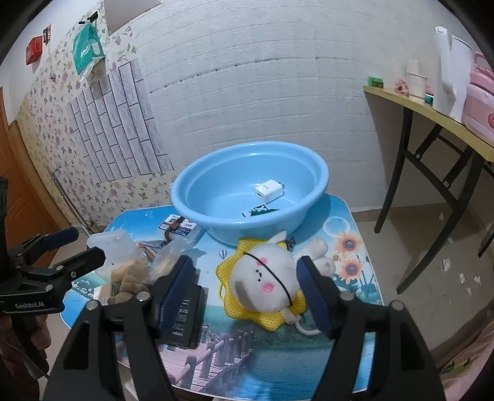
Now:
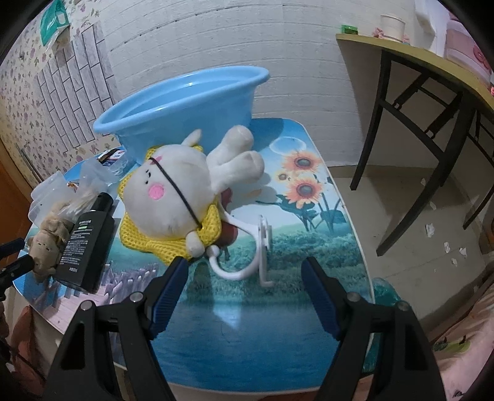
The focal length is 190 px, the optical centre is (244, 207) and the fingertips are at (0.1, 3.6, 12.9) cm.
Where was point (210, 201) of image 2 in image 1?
[298, 288]
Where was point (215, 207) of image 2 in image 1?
[301, 292]
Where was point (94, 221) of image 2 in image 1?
[191, 294]
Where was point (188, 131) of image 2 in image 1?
[273, 230]
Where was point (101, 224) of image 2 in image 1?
[197, 296]
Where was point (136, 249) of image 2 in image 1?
[237, 318]
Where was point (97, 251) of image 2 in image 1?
[196, 317]
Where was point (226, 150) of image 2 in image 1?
[311, 255]
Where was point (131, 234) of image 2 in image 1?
[233, 308]
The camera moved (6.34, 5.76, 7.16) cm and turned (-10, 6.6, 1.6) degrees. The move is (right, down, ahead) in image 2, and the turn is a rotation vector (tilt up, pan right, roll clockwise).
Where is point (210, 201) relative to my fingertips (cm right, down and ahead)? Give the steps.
In image 1: (298, 288)
Lens distortion: too large to triangulate
Estimated depth ≈ 13.5 cm
Right of the camera = (x − centre x) × depth / focal length = (210 − 244) × 13.5 / 190 = -2.4 cm
Down from the camera = (y − centre y) × depth / focal length = (201 − 207) × 13.5 / 190 = -0.4 cm
From the fingertips = (right, down, depth) − fingertips = (-2.4, -0.4, 13.5) − (0.1, 3.6, 12.9) = (-2.5, -4.0, 0.6) cm
Would closing now pinch that exact spot? no
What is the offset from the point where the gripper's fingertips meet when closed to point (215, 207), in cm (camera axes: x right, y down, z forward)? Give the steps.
In image 1: (301, 292)
Lens distortion: too large to triangulate
Estimated depth ≈ 13.7 cm
Right of the camera = (x − centre x) × depth / focal length = (215 − 244) × 13.7 / 190 = -2.1 cm
Down from the camera = (y − centre y) × depth / focal length = (207 − 207) × 13.7 / 190 = 0.0 cm
From the fingertips = (right, down, depth) − fingertips = (-2.1, 0.0, 13.7) − (0.1, 3.6, 12.9) = (-2.2, -3.6, 0.8) cm
Would closing now pinch that exact spot? no
